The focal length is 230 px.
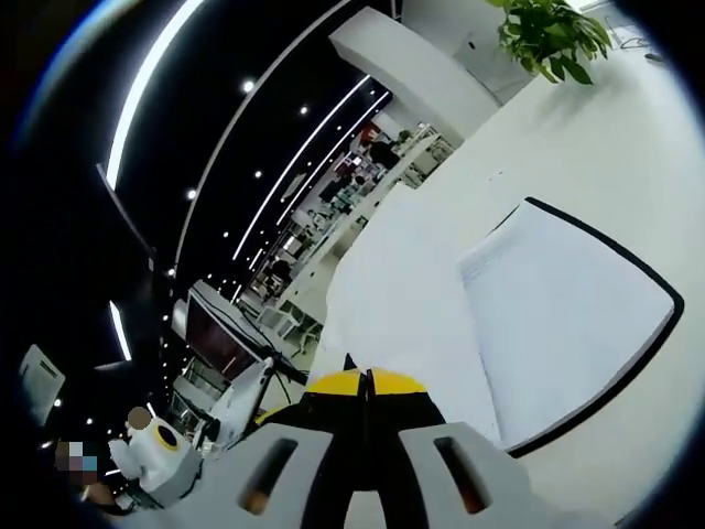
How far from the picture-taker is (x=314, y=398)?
78mm

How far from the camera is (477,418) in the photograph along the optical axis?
0.540 ft

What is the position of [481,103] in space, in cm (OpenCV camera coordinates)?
(143.1, -199.5, 196.6)

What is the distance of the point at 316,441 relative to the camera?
52 millimetres

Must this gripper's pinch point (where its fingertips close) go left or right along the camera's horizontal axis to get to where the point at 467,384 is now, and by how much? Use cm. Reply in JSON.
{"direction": "right", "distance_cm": 10.6}

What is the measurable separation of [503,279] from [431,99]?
2700 mm

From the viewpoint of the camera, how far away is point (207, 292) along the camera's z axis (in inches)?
162.88

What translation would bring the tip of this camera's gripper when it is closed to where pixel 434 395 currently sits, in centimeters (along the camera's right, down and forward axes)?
(7.9, 8.2, 10.6)

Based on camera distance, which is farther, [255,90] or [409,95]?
[409,95]

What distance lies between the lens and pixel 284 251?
610.8 cm

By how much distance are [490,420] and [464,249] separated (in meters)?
0.306

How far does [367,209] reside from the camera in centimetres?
242.6

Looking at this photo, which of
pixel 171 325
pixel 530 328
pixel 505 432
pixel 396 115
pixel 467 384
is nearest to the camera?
pixel 505 432

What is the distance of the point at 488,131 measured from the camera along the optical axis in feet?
2.327

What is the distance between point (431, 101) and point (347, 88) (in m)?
2.938

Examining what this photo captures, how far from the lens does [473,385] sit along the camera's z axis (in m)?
0.198

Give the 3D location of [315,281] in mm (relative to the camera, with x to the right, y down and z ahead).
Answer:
(-553, 134, 2745)

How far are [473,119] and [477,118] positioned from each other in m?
0.066

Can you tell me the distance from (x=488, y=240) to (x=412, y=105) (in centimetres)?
296.8

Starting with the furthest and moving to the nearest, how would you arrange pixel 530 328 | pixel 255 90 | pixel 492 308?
pixel 255 90 > pixel 492 308 > pixel 530 328

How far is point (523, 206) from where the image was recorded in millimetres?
300

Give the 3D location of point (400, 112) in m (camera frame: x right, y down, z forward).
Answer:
(1.135, -4.637, 5.668)

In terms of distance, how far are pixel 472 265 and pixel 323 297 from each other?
101.78 inches

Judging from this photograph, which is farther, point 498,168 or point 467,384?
point 498,168

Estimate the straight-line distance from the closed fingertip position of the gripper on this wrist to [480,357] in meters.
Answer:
0.155

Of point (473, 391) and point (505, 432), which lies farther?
point (473, 391)

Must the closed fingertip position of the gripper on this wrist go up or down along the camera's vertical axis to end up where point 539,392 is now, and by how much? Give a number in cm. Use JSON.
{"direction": "down", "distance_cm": 3.9}
